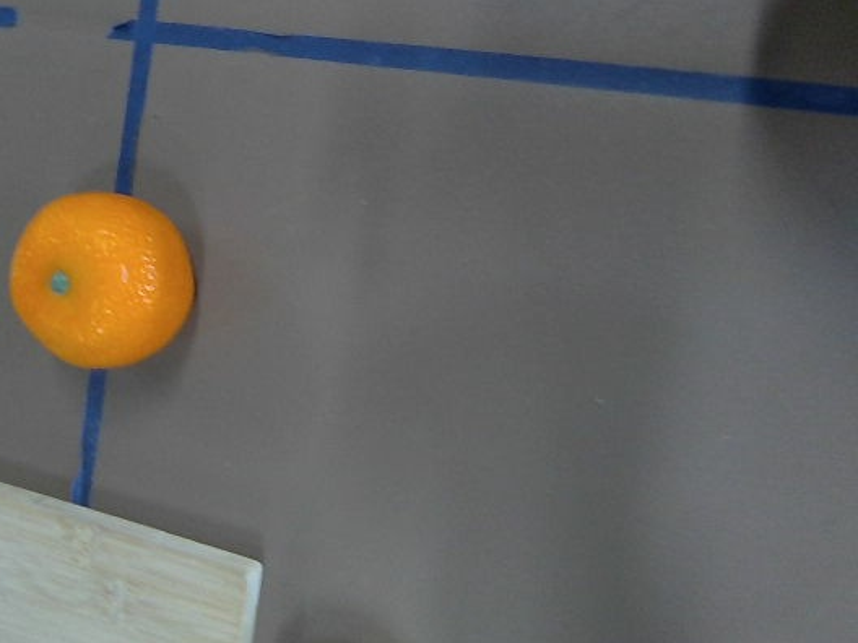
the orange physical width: 7.4 cm
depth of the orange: 30.0 cm
